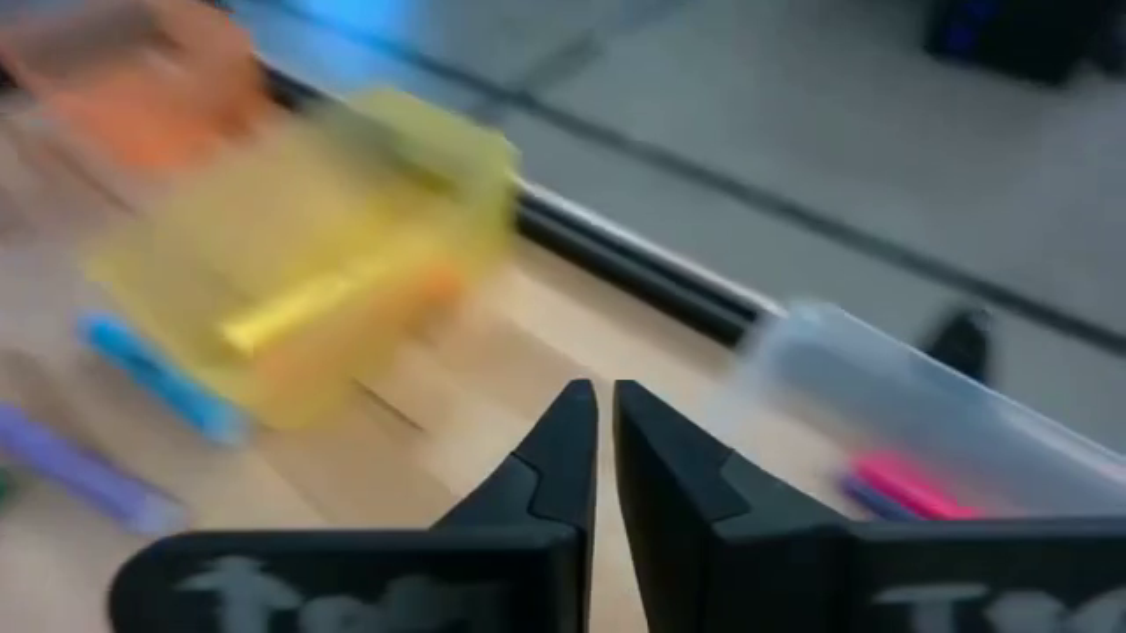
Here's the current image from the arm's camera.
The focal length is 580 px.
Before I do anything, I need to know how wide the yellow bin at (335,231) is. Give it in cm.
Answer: 19.0
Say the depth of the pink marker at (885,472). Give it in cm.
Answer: 23.6
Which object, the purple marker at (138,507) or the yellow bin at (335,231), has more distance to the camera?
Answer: yellow bin
